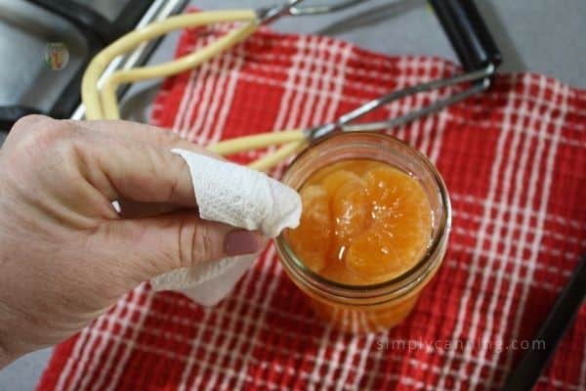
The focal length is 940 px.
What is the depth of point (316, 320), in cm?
46.1
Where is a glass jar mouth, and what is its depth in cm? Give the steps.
Location: (388, 284)
Endpoints: (329, 296), (423, 155)
Span in the image = √((423 - 329)² + (296 - 155)²) = 169 px
Physical span ≈ 6.7 cm
Depth = focal length · physical span / span in the image = 940 · 6.7 / 169 = 37.3 cm
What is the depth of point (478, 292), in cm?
45.8
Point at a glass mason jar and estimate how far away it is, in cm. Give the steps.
Location: (379, 294)
Endpoints: (363, 331), (375, 134)
Span in the image = √((375 - 363)² + (331 - 134)²) = 197 px
Physical span ≈ 8.4 cm
Depth = focal length · physical span / span in the image = 940 · 8.4 / 197 = 40.1 cm
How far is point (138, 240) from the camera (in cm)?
35.5
